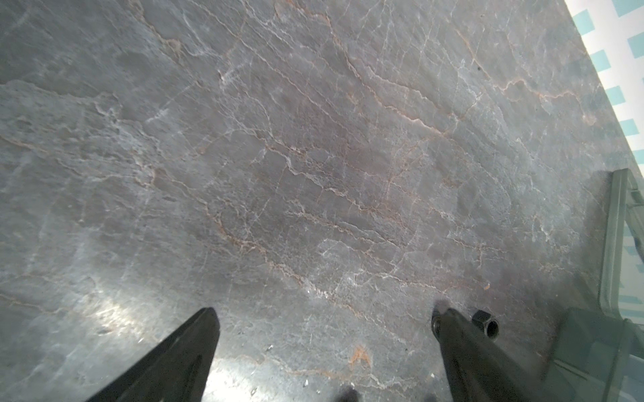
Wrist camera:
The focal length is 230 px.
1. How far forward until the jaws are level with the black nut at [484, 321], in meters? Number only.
0.064
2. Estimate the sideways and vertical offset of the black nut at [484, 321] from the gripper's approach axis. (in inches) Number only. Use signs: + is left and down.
-5.4, 3.6
